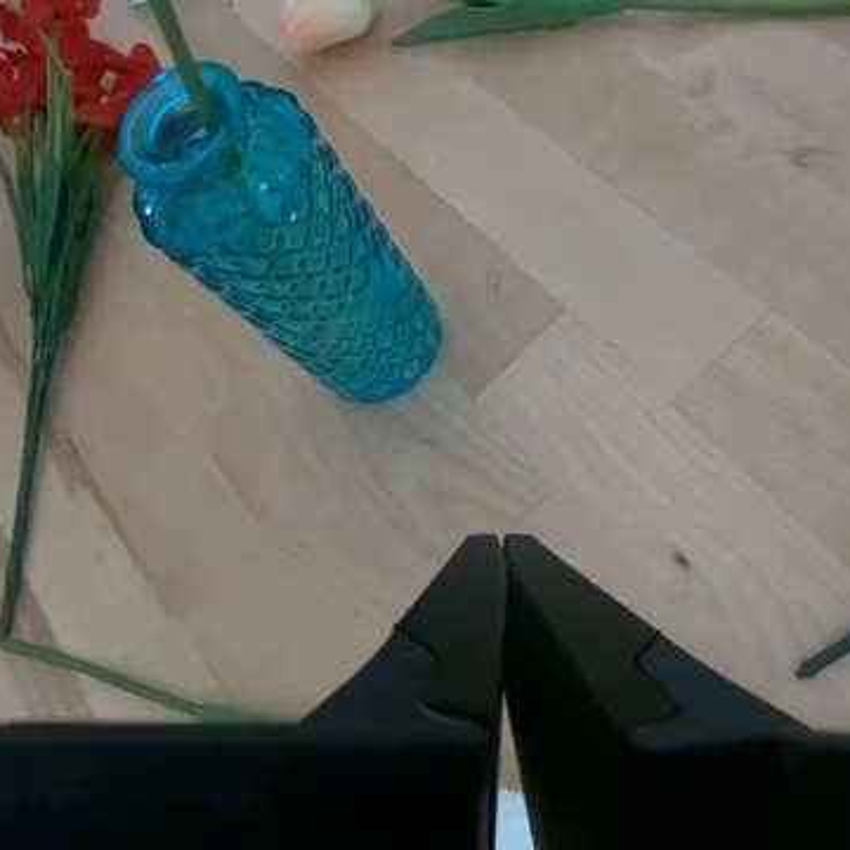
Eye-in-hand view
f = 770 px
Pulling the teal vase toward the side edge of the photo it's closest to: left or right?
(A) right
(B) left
(B) left

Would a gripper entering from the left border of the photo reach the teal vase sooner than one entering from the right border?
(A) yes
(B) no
(A) yes

